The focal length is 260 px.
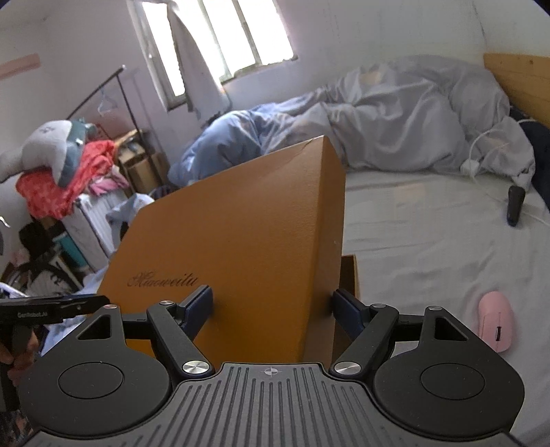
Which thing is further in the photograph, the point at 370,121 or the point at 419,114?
the point at 370,121

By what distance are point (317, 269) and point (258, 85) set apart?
129.4 centimetres

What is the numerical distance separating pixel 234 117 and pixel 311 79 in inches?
19.31

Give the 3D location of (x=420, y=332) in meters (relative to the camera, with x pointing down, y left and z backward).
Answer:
(0.036, -0.053, -0.078)

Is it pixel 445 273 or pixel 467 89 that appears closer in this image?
pixel 445 273

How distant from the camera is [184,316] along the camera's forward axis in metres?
0.10

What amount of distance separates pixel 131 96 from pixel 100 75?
0.34 metres

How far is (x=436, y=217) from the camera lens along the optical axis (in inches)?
18.85

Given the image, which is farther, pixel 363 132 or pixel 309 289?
pixel 363 132

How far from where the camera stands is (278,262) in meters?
0.12

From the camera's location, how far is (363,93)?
0.79m

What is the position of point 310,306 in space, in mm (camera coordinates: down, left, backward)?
(31, -16, -105)

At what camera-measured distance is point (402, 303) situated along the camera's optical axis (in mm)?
349

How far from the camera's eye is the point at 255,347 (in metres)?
0.10

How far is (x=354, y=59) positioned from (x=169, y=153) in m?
1.21

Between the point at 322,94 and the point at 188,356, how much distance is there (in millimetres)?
1157

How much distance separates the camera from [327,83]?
1.06m

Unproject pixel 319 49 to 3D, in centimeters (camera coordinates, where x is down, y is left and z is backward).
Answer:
(-86.4, -21.9, -97.7)

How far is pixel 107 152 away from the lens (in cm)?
113.2

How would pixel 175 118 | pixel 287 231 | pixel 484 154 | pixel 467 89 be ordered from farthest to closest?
pixel 175 118
pixel 467 89
pixel 484 154
pixel 287 231

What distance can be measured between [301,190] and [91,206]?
1.25 meters

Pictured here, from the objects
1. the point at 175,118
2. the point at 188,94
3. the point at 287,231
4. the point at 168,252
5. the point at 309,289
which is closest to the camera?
the point at 309,289

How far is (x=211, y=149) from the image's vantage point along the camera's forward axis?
801 mm
